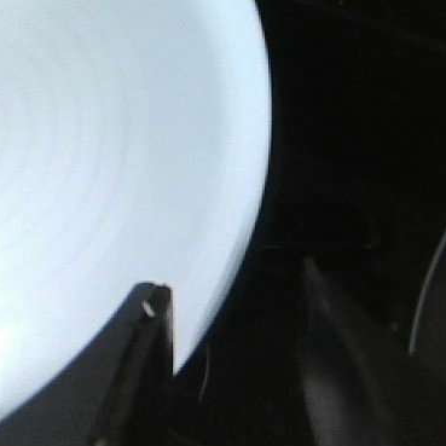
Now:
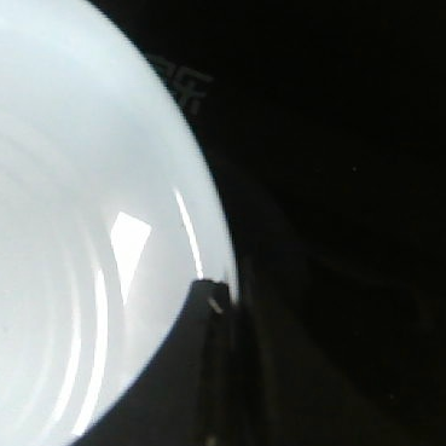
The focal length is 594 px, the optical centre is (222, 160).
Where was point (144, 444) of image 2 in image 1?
on the gripper
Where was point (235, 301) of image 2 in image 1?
on the gripper
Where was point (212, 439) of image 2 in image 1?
on the gripper
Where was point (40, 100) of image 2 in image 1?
out of view
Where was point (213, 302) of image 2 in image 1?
on the gripper
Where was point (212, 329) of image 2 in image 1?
on the gripper
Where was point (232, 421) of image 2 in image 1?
on the gripper
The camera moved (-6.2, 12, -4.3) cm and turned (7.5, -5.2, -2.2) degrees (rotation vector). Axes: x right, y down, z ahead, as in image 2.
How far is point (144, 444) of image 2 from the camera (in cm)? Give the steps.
In image 1: it moves with the camera, so can't triangulate
Estimated depth ≈ 6.4 cm
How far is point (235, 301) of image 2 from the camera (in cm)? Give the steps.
In image 1: it moves with the camera, so can't triangulate
Estimated depth ≈ 10.2 cm
